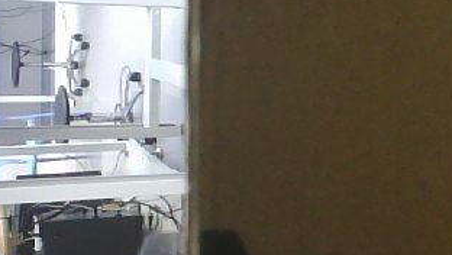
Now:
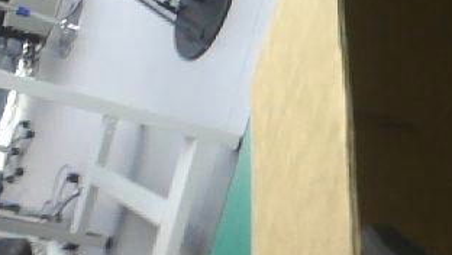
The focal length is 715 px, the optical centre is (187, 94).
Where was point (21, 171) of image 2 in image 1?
[86, 82]
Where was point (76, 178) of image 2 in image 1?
[137, 77]
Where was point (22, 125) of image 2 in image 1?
[75, 38]
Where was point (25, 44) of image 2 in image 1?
out of view
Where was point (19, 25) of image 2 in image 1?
out of view
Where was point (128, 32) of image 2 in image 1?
out of view
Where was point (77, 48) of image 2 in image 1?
out of view
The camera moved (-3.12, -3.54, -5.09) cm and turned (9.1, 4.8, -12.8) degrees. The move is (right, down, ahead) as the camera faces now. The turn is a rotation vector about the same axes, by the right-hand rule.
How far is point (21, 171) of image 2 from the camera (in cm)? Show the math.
Same point in image 1: (86, 82)
Lens distortion: small
Corrected for the turn = (86, 82) rotated by (-9.1, -4.8, 12.8) degrees = (16, 167)
Disparity in x = 16 − 21 = -5 px, too small to triangulate
Depth ≈ 468.4 cm
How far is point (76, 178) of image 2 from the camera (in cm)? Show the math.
Same point in image 1: (137, 77)
Lens distortion: small
Corrected for the turn = (137, 77) rotated by (-9.1, -4.8, 12.8) degrees = (68, 173)
Disparity in x = 68 − 76 = -8 px, too small to triangulate
Depth ≈ 370.9 cm
